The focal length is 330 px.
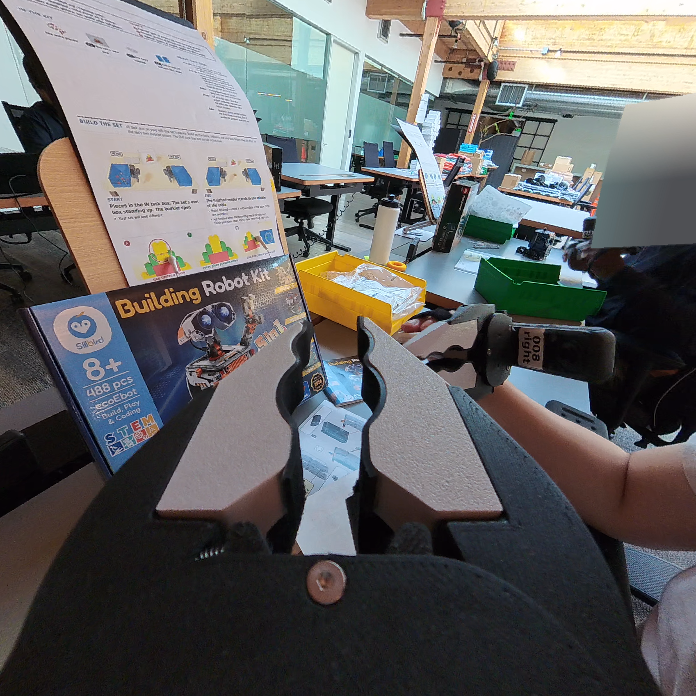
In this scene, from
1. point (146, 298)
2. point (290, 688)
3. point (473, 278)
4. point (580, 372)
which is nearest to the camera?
point (290, 688)

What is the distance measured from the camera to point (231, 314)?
0.42 metres

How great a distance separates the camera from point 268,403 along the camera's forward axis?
0.09 m

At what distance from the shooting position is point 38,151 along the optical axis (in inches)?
69.26

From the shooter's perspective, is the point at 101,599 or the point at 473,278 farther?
the point at 473,278

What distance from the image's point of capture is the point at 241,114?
51.9 cm

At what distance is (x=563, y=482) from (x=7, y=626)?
0.58 metres

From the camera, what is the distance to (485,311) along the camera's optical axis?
0.32 metres

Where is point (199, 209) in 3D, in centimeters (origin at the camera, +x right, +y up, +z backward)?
(-21.3, 19.8, -46.9)

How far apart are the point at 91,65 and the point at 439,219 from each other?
1231 mm

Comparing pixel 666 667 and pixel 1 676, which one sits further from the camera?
pixel 666 667

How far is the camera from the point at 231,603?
0.05 metres

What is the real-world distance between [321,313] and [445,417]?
0.74 m

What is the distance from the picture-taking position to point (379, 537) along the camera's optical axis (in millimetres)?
348

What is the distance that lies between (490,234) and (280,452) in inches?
75.84

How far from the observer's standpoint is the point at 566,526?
6.2 cm

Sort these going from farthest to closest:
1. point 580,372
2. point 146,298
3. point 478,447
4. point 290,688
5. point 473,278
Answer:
point 473,278, point 146,298, point 580,372, point 478,447, point 290,688

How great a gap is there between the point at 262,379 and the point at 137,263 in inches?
15.95

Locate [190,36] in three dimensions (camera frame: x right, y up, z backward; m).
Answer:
(-0.243, 0.478, -0.506)

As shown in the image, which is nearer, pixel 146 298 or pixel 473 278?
pixel 146 298

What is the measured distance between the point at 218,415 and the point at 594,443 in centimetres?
47.9

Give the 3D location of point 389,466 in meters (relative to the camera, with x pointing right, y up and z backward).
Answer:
(0.009, -0.026, -0.072)

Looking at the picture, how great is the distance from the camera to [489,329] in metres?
0.31
